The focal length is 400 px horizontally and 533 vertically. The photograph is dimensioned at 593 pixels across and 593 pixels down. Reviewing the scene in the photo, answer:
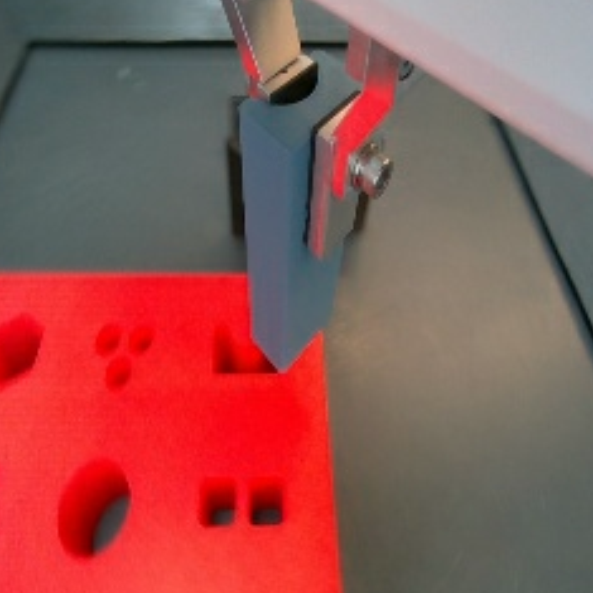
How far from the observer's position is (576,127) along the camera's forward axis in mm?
61

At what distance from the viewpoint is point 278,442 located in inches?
8.53

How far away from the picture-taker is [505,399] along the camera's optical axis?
294mm

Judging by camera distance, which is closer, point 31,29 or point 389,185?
point 389,185

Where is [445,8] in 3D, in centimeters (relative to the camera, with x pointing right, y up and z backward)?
(2.5, 3.6, -6.6)

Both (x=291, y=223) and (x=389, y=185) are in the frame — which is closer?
(x=291, y=223)

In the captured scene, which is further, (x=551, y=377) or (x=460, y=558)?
(x=551, y=377)

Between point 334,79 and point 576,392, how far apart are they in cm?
27.8

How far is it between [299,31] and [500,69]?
470mm

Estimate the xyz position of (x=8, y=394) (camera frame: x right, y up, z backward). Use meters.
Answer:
(-0.164, -0.042, -0.217)

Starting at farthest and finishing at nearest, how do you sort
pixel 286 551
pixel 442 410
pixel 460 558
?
pixel 442 410 > pixel 460 558 > pixel 286 551

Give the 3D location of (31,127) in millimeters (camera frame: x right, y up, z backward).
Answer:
(-274, 131, -392)

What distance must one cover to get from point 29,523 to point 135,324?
0.095 m

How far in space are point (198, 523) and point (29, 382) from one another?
119mm

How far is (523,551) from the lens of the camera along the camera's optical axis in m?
0.249

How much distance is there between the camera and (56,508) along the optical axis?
193mm

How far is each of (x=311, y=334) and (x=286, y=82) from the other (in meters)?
0.094

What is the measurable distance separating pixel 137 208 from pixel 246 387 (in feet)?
0.644

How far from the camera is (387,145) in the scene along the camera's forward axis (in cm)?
41.4

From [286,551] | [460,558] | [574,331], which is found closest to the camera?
[286,551]

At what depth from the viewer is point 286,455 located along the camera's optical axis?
21.4cm

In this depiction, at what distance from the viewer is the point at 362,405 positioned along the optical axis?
28.4 centimetres

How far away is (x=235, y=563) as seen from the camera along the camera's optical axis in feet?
0.620
